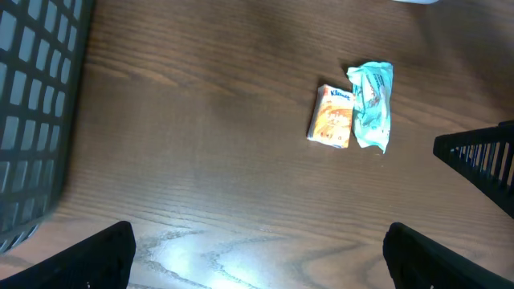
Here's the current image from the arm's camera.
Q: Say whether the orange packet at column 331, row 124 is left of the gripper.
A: nope
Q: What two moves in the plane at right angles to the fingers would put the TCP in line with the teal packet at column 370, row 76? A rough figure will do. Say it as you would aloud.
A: right: fourteen centimetres, then up: zero centimetres
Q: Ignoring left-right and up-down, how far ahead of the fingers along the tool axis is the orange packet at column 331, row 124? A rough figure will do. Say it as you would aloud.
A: twenty-four centimetres
